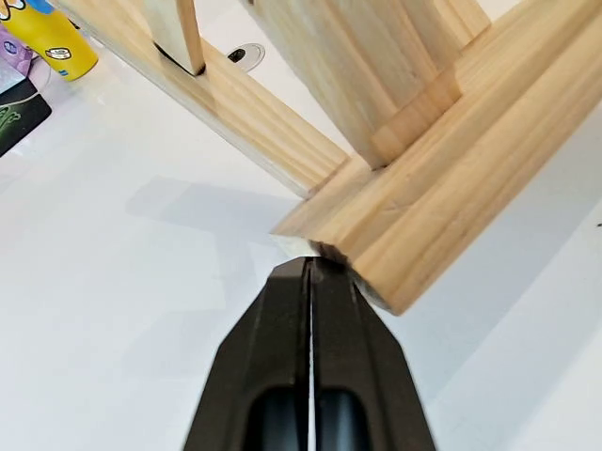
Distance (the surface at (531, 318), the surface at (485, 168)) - 11.3 cm.
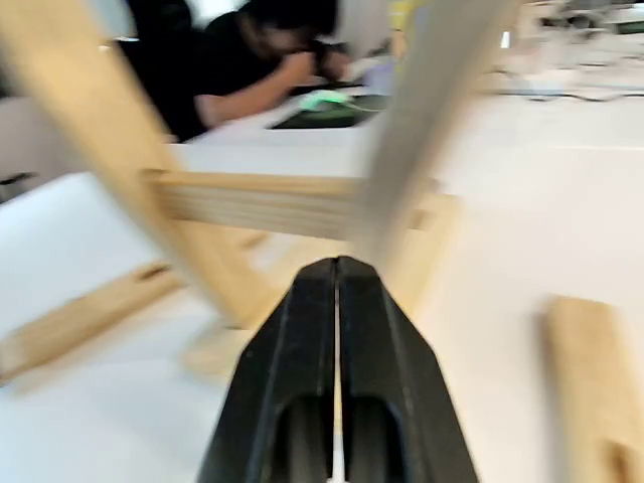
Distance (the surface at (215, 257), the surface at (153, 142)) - 7.3 cm.
